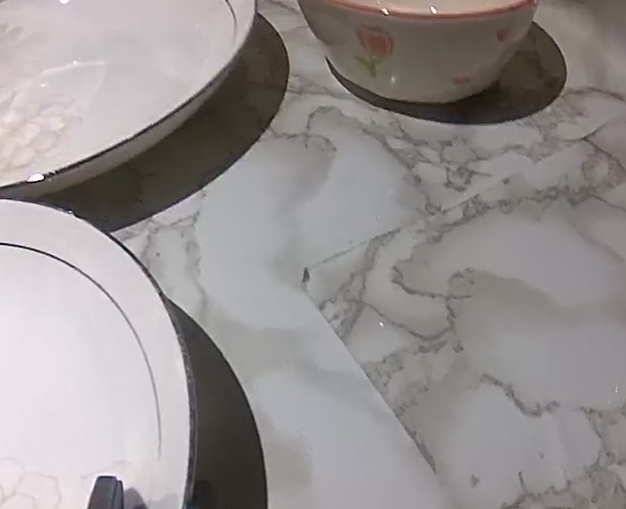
Prompt: Tell which is farther away: pixel (313, 219) or pixel (10, 279).
Response: Pixel (313, 219)

Prompt: Distance of pixel (487, 475) from the lens?
Response: 184 mm

Prompt: Which of these is closer to the viewer: pixel (561, 324) or pixel (67, 6)?
Response: Pixel (561, 324)

Prompt: What's the distance to pixel (397, 398) from the camera position?
Response: 201 mm

